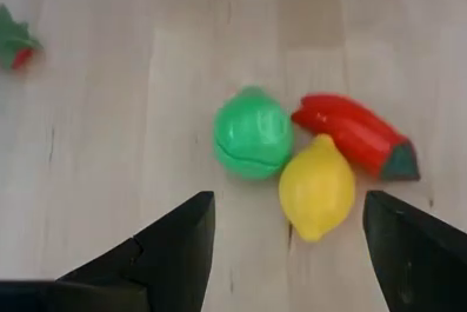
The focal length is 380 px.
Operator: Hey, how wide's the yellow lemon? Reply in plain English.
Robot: That'd be about 4.5 cm.
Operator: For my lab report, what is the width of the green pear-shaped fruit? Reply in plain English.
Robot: Looks like 4.8 cm.
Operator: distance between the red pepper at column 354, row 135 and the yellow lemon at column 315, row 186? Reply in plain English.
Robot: Roughly 4.8 cm in a straight line.
